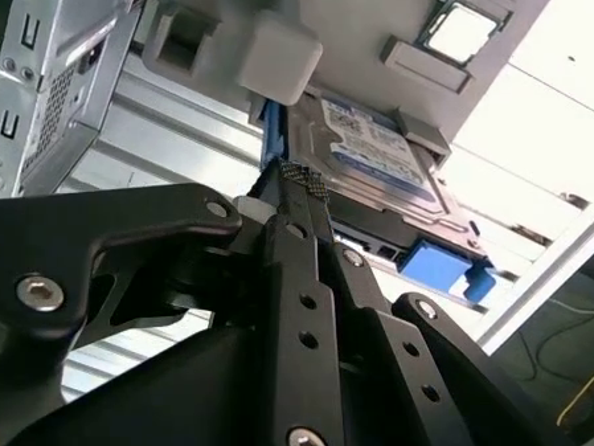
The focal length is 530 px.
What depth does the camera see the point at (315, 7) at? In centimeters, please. 32.6 centimeters
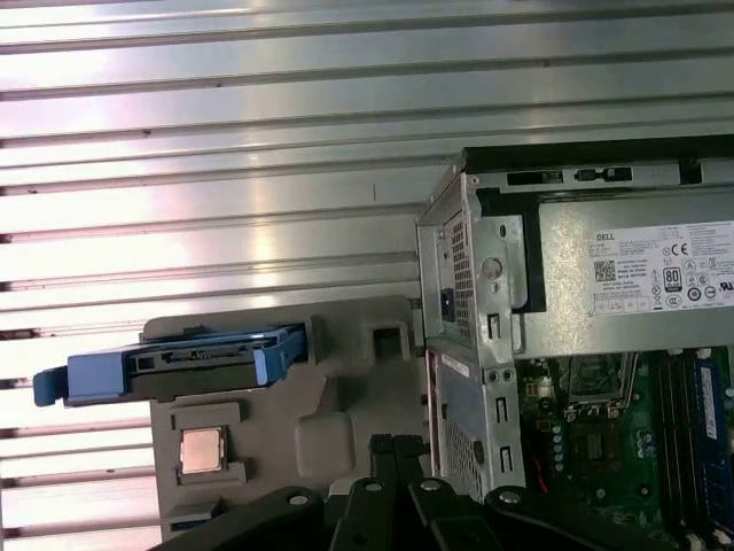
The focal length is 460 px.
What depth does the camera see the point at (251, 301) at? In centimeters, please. 37.8 centimeters
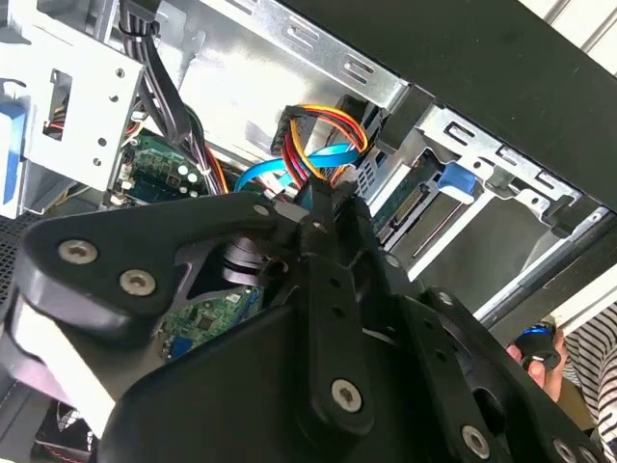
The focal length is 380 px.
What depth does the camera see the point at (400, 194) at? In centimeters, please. 18.8 centimeters
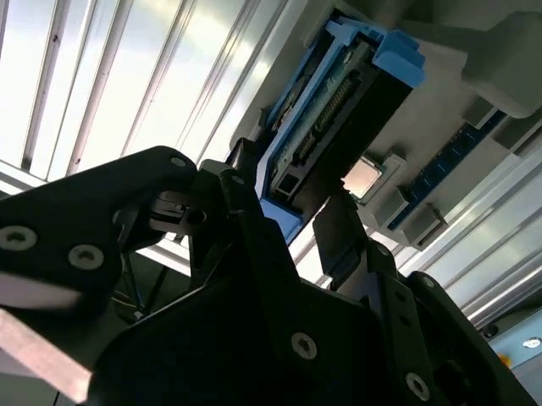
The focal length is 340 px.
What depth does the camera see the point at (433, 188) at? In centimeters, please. 27.2 centimeters
